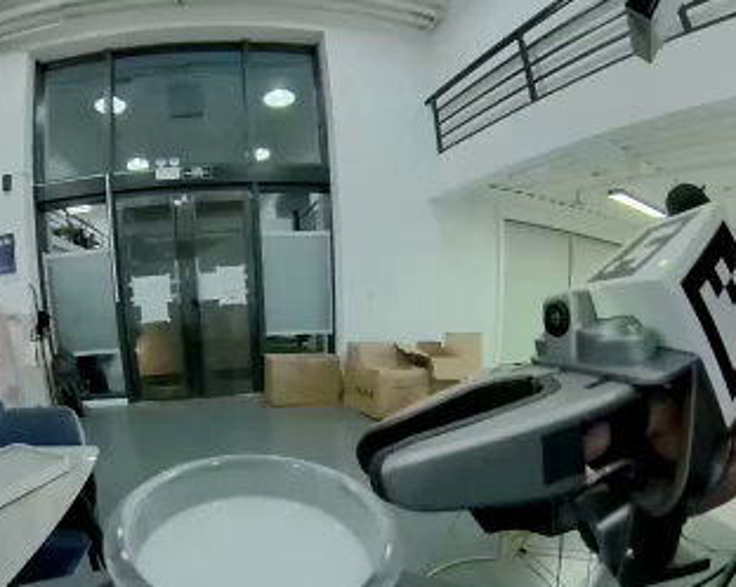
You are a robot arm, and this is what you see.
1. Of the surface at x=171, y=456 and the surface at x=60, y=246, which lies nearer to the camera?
the surface at x=171, y=456
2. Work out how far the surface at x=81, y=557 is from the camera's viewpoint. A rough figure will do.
0.6 m
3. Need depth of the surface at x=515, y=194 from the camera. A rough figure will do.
5.5 m
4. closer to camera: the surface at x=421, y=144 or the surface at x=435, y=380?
the surface at x=435, y=380
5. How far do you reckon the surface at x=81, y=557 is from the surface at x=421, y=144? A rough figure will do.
5.2 m
